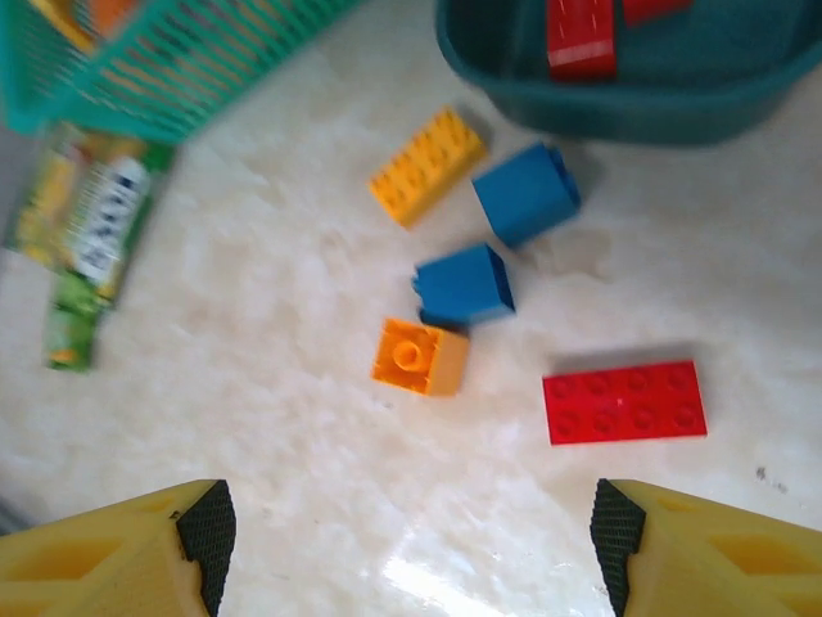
### Quick one: in the image, is the small orange brick located at <420, 356> right of the flat red brick located at <624, 401> or left of it?
a: left
b: right
a

### To get to the long yellow-orange brick located at <428, 165>, must the flat red brick located at <624, 401> move right or left in the picture?
a: right
b: left
b

### For moving the tilted blue brick located at <527, 193> to the small orange brick located at <420, 356>, state the direction in the image: up or down.
a: down
b: up
a

### Does the tilted blue brick located at <527, 193> measure narrower than 6 centimeters?
a: Yes
b: No
a

